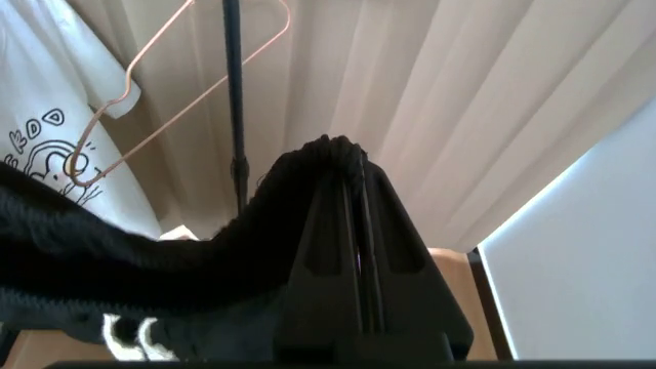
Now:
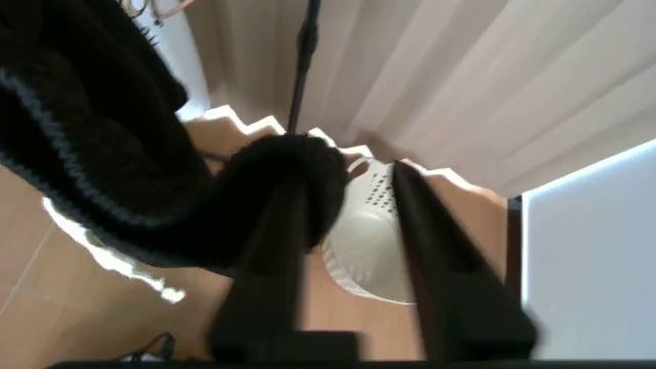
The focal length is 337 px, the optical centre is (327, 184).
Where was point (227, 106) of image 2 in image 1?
[182, 226]
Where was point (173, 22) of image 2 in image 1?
[117, 171]
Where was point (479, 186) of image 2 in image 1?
[437, 248]
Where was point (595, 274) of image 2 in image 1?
[561, 308]
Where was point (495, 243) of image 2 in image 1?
[468, 301]
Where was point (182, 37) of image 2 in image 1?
[127, 180]
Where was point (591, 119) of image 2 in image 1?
[505, 171]
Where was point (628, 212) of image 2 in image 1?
[565, 243]
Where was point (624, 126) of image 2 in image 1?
[532, 171]
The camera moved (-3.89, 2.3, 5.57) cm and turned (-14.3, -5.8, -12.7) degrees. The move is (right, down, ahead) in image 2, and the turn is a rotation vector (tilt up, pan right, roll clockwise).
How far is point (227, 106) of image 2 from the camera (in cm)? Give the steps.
Same point in image 1: (182, 226)
Lens distortion: small
Corrected for the turn = (182, 226) rotated by (14.3, 5.8, 12.7) degrees = (223, 114)
Parallax in y = 114 - 106 = 8 px, too small to triangulate
Depth by eye ≈ 136.9 cm
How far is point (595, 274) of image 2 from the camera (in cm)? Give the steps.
Same point in image 1: (561, 308)
Lens distortion: small
Corrected for the turn = (561, 308) rotated by (14.3, 5.8, 12.7) degrees = (569, 275)
Parallax in x = 569 - 595 = -26 px
Pixels from centre = 569 - 327 = 242 px
Depth = (focal length · move right - pixels from centre · move ahead) / parallax = (337 · (-3.89) - 242 · 5.57) / (-26) = (-1310.93 - 1347.94) / (-26) = -2658.87 / (-26) = 102.3 cm
